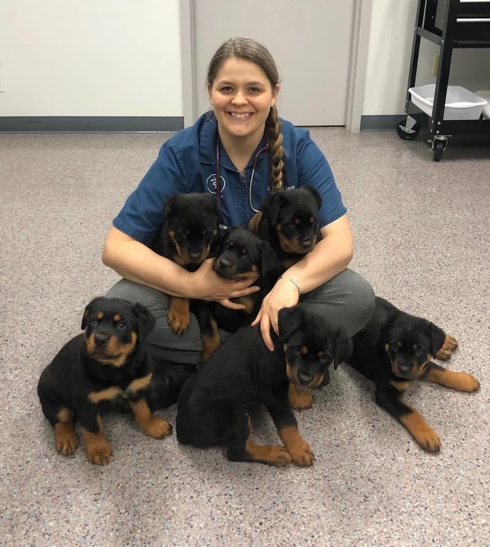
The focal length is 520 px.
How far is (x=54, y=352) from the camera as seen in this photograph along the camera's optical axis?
1.75 metres

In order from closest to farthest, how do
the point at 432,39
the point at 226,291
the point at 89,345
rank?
1. the point at 89,345
2. the point at 226,291
3. the point at 432,39

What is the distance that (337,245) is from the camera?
5.06 ft

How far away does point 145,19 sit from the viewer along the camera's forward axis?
144 inches

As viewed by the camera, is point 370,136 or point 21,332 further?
point 370,136

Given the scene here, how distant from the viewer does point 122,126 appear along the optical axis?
13.1 feet

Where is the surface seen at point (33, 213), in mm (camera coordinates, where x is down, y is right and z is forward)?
(-316, -1115, 2771)

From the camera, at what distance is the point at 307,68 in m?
3.91

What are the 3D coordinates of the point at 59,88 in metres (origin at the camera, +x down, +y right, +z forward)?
(-1.35, -1.36, 3.85)

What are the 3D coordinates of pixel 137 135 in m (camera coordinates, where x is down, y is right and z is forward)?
(-1.04, -0.81, 3.95)

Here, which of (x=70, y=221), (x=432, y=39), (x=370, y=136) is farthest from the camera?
(x=370, y=136)

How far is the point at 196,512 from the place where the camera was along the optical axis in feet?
4.06

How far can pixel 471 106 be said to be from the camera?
10.7 feet

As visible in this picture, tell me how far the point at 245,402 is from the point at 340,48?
3283mm

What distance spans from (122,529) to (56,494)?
0.21 metres

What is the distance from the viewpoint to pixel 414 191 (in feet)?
9.84

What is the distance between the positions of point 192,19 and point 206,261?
282 cm

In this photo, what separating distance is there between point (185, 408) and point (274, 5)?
10.6 ft

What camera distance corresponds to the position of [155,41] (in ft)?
12.2

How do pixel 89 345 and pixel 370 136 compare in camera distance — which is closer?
pixel 89 345

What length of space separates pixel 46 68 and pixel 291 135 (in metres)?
2.89

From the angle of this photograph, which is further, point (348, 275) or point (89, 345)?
point (348, 275)

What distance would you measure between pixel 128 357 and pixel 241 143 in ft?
2.35
